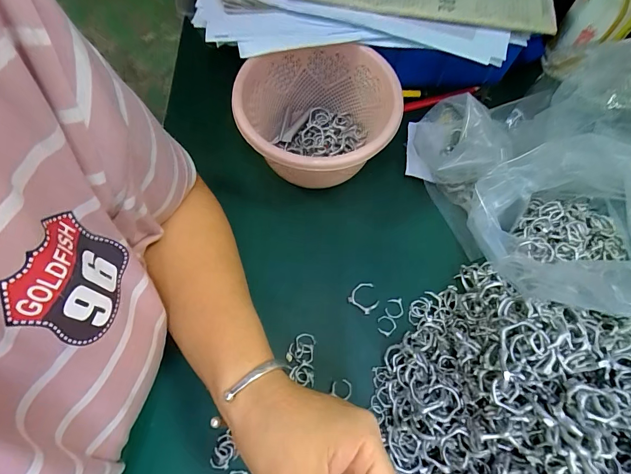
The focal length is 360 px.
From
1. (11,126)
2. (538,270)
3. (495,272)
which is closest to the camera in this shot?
(11,126)

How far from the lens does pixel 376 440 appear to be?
0.198m

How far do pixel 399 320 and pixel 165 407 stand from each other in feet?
0.691

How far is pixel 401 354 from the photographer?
0.306 metres

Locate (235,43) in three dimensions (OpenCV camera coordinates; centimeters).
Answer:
(-7.8, -18.8, 35.3)

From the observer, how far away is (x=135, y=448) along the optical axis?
0.285 meters

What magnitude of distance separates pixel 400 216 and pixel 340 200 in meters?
0.073

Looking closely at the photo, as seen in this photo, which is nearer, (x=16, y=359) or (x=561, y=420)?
(x=16, y=359)

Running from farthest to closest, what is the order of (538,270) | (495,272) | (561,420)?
(495,272), (538,270), (561,420)

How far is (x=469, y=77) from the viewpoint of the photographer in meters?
0.404

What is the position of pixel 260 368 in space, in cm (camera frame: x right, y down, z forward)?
(-3.3, 8.0, 22.0)

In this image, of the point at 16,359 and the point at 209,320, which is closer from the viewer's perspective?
the point at 16,359

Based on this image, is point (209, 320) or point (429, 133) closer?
point (209, 320)

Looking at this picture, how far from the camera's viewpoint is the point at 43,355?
0.170 meters

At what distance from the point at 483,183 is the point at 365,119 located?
147mm

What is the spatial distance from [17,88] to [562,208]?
0.359 m

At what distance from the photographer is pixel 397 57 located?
0.378 metres

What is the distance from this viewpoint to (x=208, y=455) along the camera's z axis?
0.940 feet

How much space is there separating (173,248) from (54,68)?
137 millimetres

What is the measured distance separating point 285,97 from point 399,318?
268 millimetres

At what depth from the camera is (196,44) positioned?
497 mm

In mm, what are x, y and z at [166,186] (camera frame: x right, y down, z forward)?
(-105, -36, 257)

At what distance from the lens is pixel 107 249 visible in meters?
0.201
